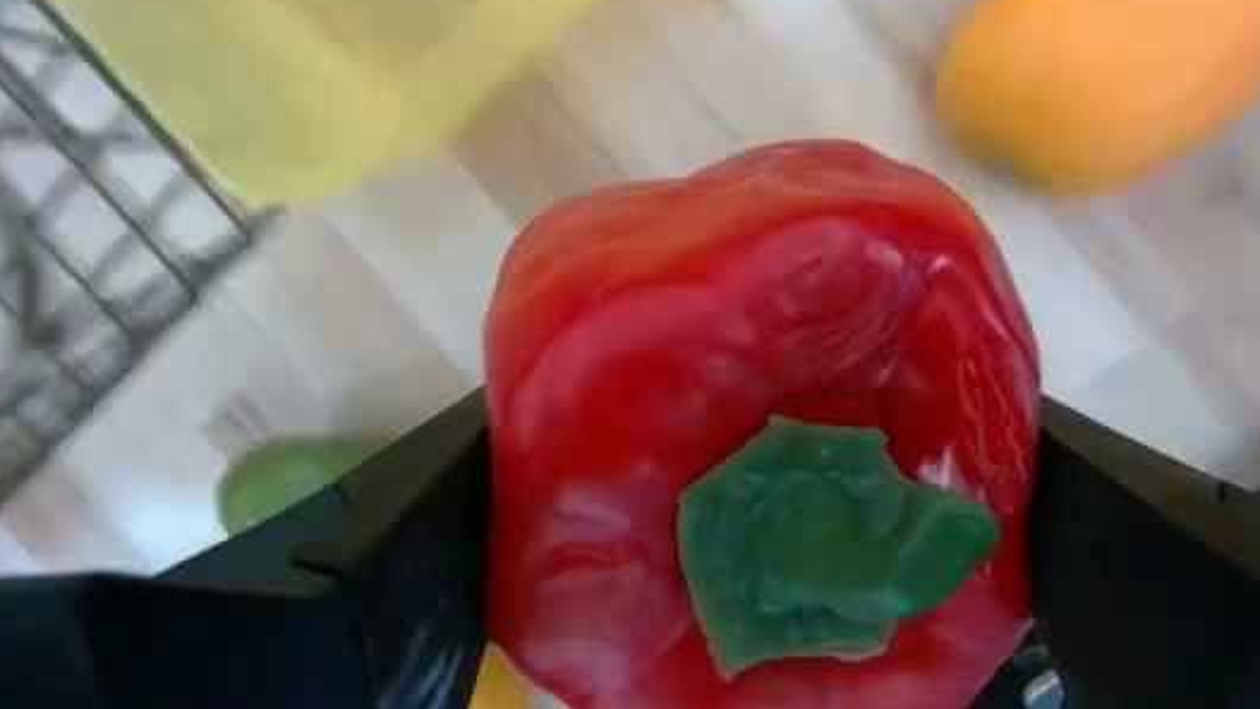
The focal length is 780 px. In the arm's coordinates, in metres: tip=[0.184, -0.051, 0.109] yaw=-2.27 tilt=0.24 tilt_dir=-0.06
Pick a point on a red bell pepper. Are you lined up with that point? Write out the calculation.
Red bell pepper: pixel (765, 427)
Going straight down, the gripper lands at: (747, 418)
Gap right in the picture: about 0.003 m
Gap up in the picture: about 0.009 m
Picture right, in the arm's axes = (cos(yaw), sin(yaw)) = (cos(-2.27), sin(-2.27)) = (-0.644, -0.765)
Picture up, in the arm's axes = (-sin(yaw), cos(yaw)) = (0.765, -0.644)
Move = gap right * picture right + gap up * picture up = 0.003 * (-0.644, -0.765) + 0.009 * (0.765, -0.644) = (0.005, -0.008) m
Target = tip + move = (0.184, -0.051) + (0.005, -0.008) = (0.189, -0.059) m
Length of the move = sqrt(0.005^2 + (-0.008)^2) = 0.009 m
Lined up (within 0.02 m)? 0.009 < 0.02, so yes
